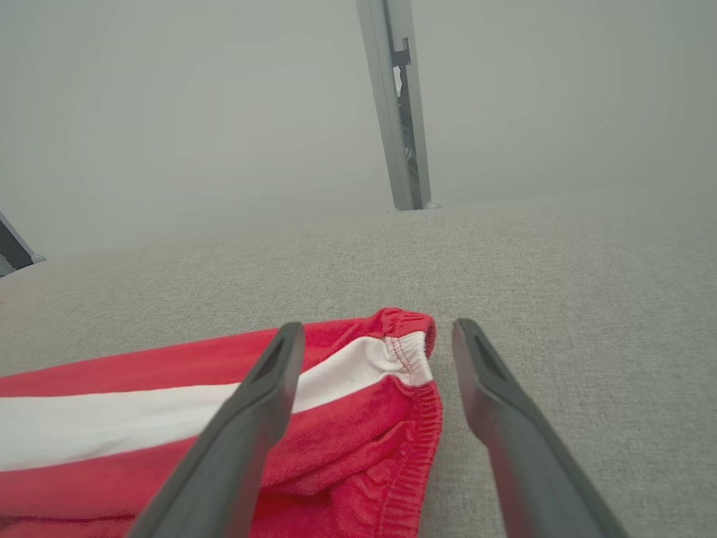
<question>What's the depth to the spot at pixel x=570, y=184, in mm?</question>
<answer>approximately 599 mm</answer>
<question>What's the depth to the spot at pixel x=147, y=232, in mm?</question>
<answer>approximately 831 mm</answer>
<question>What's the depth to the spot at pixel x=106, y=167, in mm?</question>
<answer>approximately 754 mm</answer>
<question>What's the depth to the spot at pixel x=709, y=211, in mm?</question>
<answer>approximately 271 mm</answer>
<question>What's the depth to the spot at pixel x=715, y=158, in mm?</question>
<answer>approximately 528 mm</answer>
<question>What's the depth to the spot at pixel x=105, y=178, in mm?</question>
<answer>approximately 769 mm</answer>
